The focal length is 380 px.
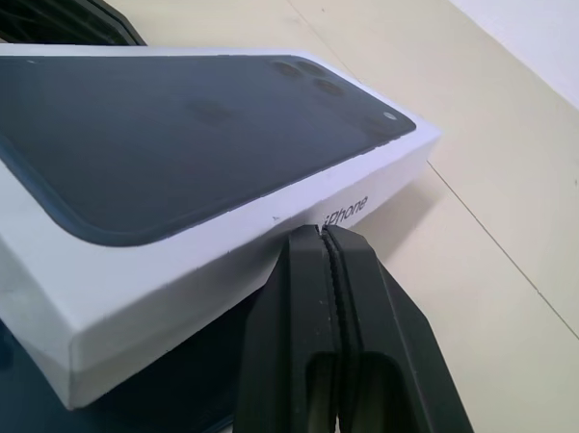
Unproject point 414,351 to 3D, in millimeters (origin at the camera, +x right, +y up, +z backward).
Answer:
(20, -21, -60)

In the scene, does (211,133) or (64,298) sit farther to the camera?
(211,133)

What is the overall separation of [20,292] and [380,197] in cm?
12.1

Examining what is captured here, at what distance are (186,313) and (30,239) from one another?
0.03 meters

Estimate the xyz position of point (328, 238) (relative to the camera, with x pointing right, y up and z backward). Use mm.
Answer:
(9, -5, -89)

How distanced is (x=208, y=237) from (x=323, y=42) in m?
0.25

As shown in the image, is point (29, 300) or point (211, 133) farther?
point (211, 133)

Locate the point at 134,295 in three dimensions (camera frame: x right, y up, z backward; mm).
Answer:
(-26, -13, -64)

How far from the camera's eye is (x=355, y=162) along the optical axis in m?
0.12

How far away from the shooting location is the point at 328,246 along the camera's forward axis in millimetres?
83

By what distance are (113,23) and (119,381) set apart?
128 millimetres

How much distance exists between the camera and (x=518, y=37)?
468mm

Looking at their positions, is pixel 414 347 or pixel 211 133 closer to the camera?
pixel 414 347

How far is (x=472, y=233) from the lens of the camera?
19.7 cm

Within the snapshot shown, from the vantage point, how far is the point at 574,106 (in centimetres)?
41.9

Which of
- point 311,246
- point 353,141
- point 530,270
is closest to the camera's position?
point 311,246

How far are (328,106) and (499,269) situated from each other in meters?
0.12

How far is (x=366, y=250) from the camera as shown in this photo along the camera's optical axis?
3.08 inches

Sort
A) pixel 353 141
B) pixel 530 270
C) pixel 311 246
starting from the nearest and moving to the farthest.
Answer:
1. pixel 311 246
2. pixel 353 141
3. pixel 530 270

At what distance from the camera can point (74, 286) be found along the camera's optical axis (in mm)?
62

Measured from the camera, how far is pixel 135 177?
0.265 ft

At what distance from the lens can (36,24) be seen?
0.435ft

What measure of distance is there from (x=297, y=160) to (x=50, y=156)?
0.06m
